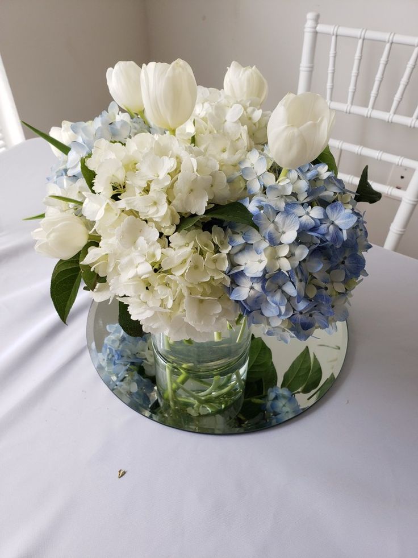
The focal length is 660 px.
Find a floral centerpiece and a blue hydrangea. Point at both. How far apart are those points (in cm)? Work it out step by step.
Floral centerpiece: pixel (204, 213), depth ≈ 67.5 cm
Blue hydrangea: pixel (296, 250), depth ≈ 65.1 cm
Difference across the image ≈ 9.9 cm
Depth difference = 67.5 - 65.1 = 2.4 cm
Straight-line distance = sqrt(difference across the image^2 + depth difference^2) = sqrt(9.9^2 + 2.4^2) = 10.2 cm
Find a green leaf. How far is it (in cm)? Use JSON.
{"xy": [222, 214], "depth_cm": 66.7}
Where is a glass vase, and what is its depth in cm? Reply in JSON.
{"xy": [203, 372], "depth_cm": 88.8}
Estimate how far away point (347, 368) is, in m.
0.951
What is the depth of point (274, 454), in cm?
84.3
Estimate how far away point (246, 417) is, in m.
0.886
